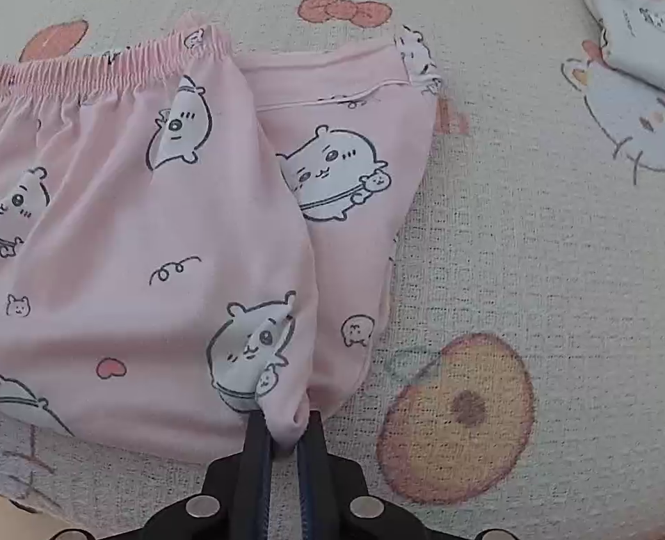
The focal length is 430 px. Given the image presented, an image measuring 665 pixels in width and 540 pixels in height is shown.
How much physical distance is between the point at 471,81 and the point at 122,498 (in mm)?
240

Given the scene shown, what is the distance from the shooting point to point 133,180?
153 mm

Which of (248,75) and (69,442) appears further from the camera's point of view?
(248,75)

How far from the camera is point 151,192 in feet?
0.489

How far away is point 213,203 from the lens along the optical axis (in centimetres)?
14.1

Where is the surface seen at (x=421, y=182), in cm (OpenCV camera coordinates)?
(3.7, -3.6, 17.2)

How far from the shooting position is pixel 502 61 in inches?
8.12

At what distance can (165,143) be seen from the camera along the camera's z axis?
0.153 meters

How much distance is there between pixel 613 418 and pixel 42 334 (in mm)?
215

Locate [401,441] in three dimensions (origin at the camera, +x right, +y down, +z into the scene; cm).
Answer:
(2.4, 5.6, 13.3)

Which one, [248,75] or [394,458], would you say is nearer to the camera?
[394,458]

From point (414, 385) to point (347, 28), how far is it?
0.190m

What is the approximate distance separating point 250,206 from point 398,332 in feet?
0.217

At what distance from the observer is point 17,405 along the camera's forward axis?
118mm

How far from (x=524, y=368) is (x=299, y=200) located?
0.102m

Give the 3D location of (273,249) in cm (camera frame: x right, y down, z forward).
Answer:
(-1.8, -0.6, 13.1)

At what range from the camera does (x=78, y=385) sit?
120 millimetres

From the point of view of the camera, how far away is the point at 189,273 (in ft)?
0.430

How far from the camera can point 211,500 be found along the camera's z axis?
0.072 metres

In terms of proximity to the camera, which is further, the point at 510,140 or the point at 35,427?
the point at 510,140

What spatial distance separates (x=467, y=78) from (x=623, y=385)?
0.522 ft
